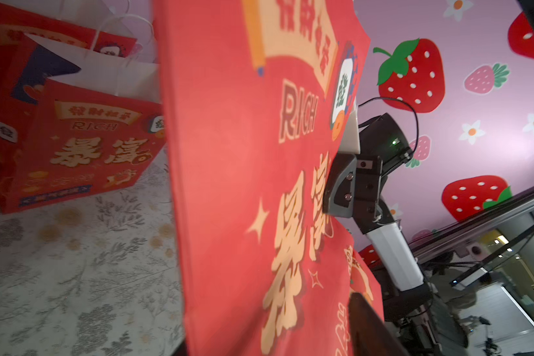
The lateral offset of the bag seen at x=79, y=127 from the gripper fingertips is 319 mm to the left.
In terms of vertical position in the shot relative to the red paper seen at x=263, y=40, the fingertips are further down.
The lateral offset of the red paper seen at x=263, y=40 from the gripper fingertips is 8 mm to the left.
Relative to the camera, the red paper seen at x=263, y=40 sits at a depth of 53 mm.
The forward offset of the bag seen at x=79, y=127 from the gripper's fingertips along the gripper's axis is 255 mm.
